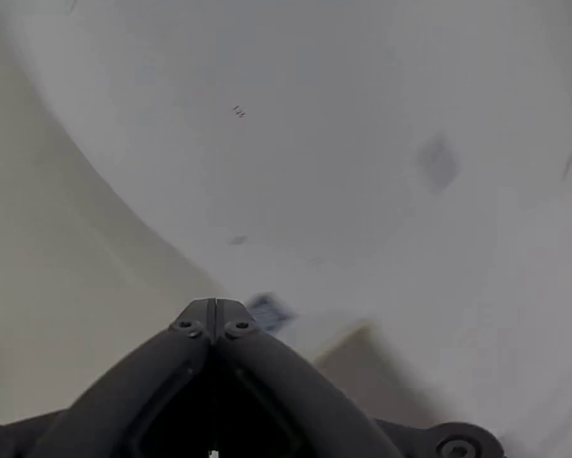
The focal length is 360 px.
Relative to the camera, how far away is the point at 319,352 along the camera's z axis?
142.1cm

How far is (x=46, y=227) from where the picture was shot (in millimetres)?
514

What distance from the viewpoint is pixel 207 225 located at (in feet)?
3.881

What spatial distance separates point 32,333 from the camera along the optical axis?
0.363 metres

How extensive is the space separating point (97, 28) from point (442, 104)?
1294 mm

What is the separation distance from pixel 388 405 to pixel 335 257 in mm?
576

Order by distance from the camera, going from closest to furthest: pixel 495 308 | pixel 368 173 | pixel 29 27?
pixel 29 27, pixel 368 173, pixel 495 308

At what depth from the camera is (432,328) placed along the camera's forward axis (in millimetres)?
1676

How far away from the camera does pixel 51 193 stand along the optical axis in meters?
0.590

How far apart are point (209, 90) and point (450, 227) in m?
1.155

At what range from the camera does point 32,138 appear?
621 millimetres

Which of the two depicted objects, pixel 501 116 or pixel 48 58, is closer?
pixel 48 58

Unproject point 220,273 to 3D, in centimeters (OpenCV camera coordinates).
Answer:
(-22.6, 16.4, 125.8)

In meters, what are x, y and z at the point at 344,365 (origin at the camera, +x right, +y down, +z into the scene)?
(0.229, 0.509, 1.287)

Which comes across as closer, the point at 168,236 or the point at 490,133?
the point at 168,236

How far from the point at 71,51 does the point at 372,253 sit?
1.308 metres

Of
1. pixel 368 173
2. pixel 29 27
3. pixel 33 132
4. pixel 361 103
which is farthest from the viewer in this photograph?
pixel 368 173

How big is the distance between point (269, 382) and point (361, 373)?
4.138ft

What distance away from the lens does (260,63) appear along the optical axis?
104.6cm

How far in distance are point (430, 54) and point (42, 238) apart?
4.520ft

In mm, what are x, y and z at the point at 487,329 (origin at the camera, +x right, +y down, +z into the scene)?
(1154, 619, 1841)

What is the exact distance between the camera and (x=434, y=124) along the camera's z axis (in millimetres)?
1305

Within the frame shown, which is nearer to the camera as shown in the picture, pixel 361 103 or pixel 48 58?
pixel 48 58
